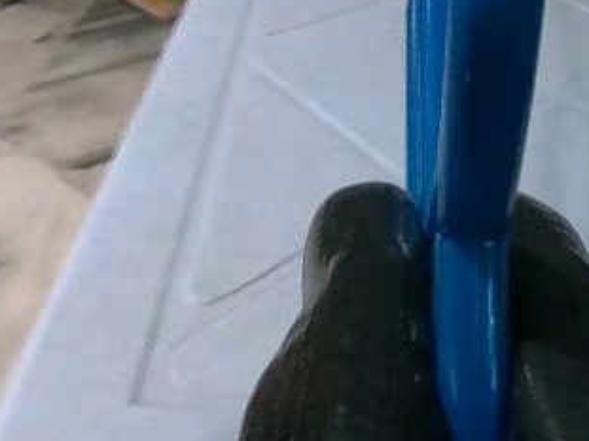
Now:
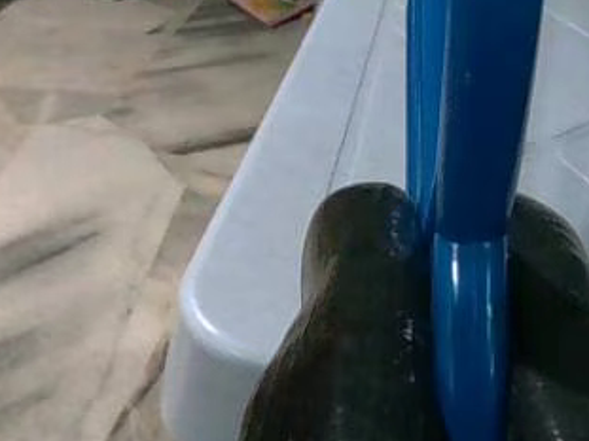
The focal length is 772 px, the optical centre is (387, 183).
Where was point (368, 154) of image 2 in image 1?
[217, 230]
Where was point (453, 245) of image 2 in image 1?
on the gripper
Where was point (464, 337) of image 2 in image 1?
on the gripper
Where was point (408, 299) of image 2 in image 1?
on the gripper
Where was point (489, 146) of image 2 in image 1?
on the gripper
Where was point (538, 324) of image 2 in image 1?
on the gripper
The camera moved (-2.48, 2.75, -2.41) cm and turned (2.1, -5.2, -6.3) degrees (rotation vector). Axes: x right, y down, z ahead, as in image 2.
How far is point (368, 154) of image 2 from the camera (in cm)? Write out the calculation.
Match in image 1: (217, 230)
Lens distortion: small
Without the rotation = (217, 230) rotated by (-2.1, 5.2, 6.3) degrees = (283, 243)
Disparity in y = 243 - 154 = 89 px
Pixels from centre = 243 - 183 = 60 px
Depth = (focal length × move down - pixels from centre × move ahead) / disparity = (772 × 2.75 - 60 × (-2.41)) / 89 = (2123 - (-144.6)) / 89 = 2267.6 / 89 = 25.5 cm
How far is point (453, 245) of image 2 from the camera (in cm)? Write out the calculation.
Match in image 1: it moves with the camera, so can't triangulate
Depth ≈ 6.7 cm
